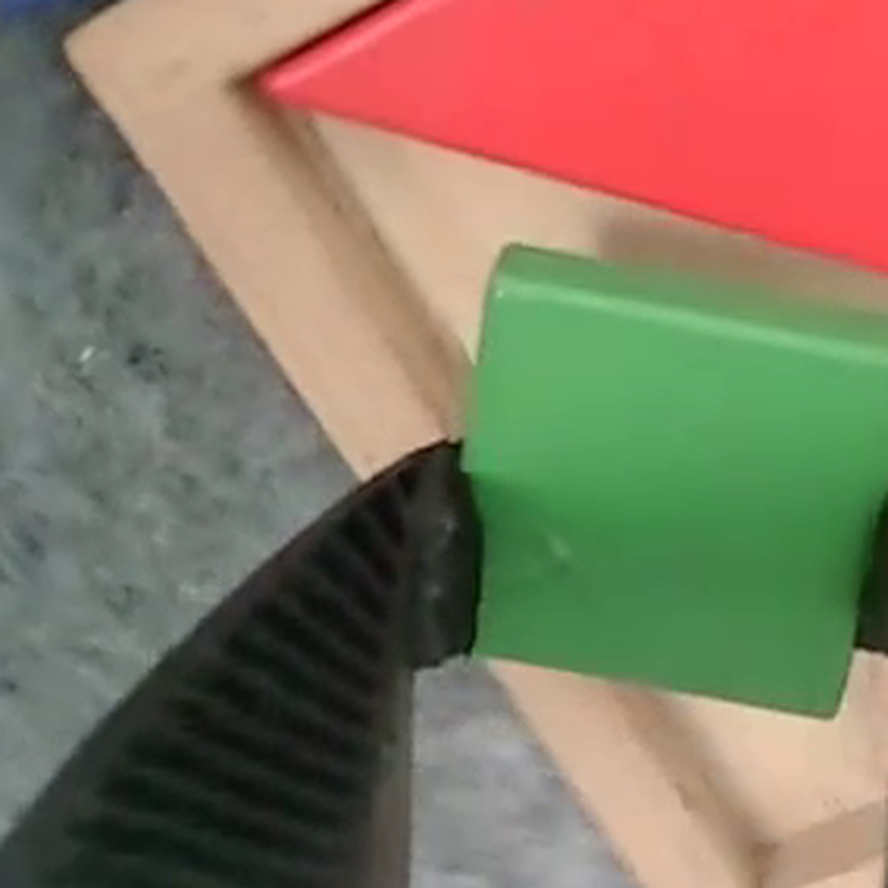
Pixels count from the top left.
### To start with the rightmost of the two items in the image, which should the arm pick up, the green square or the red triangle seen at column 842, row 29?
the red triangle

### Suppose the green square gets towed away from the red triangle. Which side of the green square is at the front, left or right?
left

